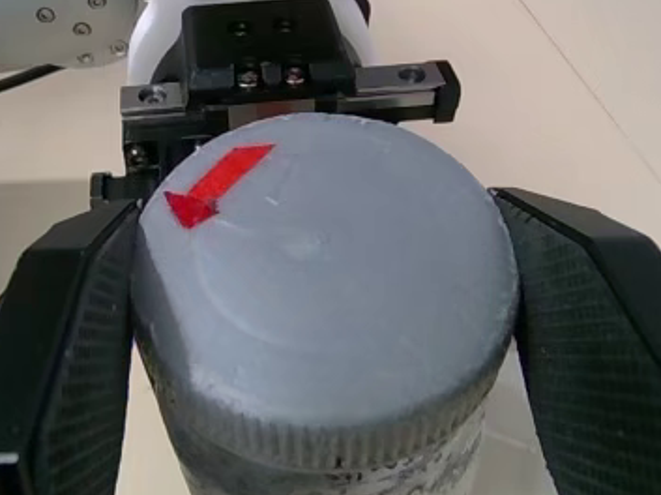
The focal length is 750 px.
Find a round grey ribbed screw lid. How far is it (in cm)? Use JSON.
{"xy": [319, 265], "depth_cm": 8.8}
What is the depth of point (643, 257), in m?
0.074
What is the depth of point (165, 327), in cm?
8.5
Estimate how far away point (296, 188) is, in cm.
9.8
